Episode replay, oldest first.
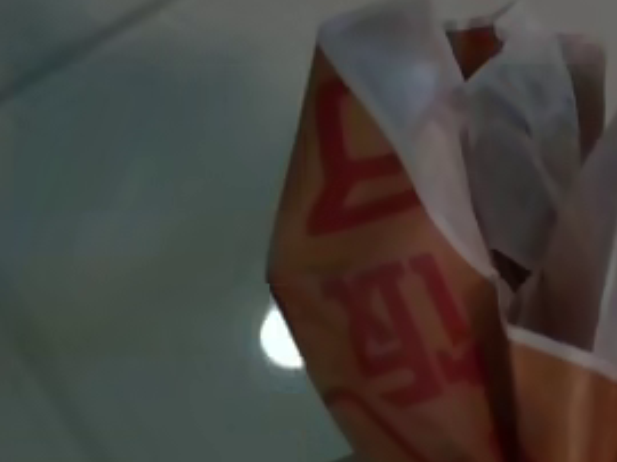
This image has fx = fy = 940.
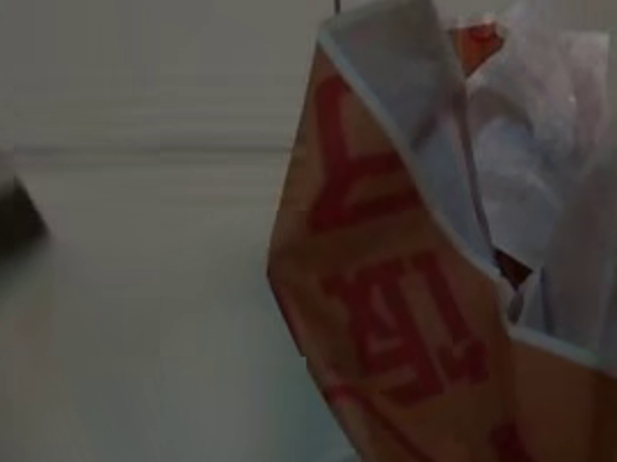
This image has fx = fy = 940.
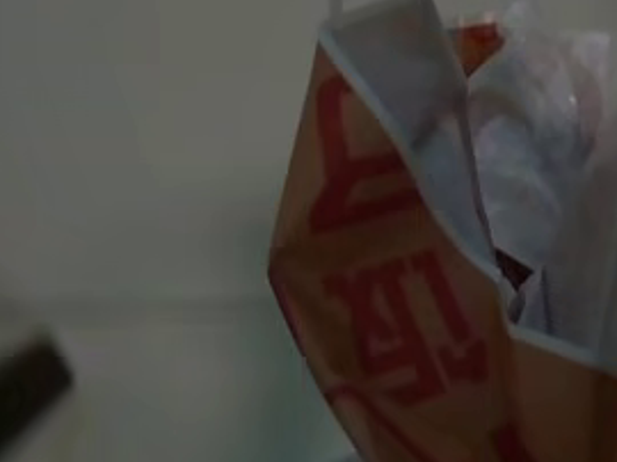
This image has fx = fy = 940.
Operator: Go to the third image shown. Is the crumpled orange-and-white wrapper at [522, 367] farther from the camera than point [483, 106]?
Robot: no
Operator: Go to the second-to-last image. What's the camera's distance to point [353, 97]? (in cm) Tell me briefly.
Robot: The z-distance from the camera to point [353, 97] is 7.1 cm.
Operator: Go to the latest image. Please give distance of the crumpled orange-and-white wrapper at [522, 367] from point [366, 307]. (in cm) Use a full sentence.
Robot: The vector from the crumpled orange-and-white wrapper at [522, 367] to point [366, 307] has a length of 1.3 cm.
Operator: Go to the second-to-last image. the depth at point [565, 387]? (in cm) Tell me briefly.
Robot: Point [565, 387] lies at roughly 6.4 cm from the camera.
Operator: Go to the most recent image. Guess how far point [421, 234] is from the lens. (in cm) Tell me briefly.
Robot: Along the camera's viewing axis, point [421, 234] is 7.2 cm out.
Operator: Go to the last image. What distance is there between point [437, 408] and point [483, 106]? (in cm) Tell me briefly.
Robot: Going straight from point [437, 408] to point [483, 106] covers 4.1 cm.
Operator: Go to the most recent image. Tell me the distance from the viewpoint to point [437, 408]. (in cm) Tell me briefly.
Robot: The camera sees point [437, 408] at a depth of 6.9 cm.
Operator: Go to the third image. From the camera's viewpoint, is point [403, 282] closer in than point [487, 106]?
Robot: yes
